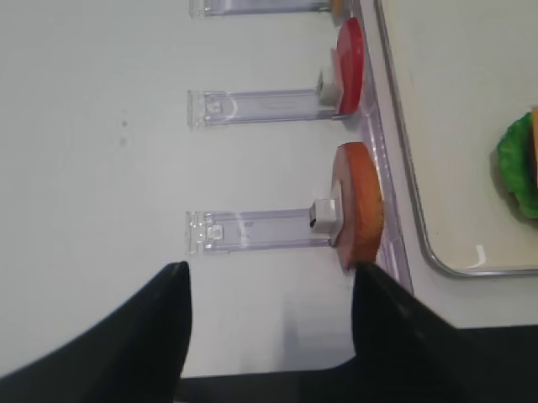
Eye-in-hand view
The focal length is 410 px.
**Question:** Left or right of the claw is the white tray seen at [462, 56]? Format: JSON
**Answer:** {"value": "right"}

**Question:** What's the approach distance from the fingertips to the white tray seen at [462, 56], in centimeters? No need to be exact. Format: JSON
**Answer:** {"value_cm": 35}

